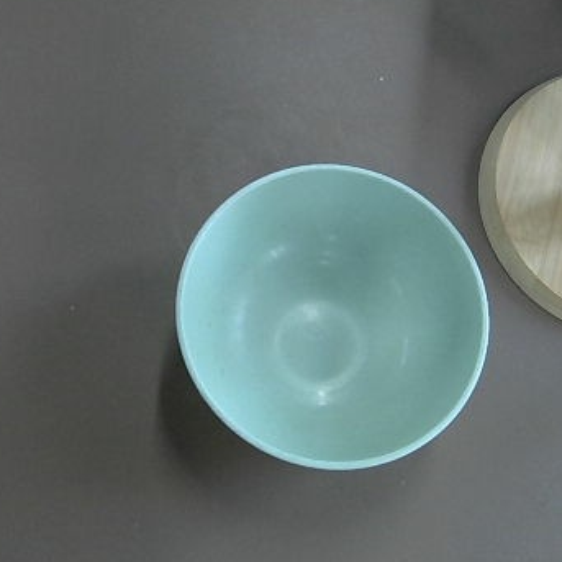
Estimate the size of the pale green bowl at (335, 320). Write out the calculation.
True span ≈ 13.2 cm
Opposite edges: (177, 317), (487, 317)
Apparent span = 487 - 177 = 310 px
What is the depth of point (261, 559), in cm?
34.9
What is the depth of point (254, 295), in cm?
36.0
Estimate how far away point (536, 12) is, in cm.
43.3
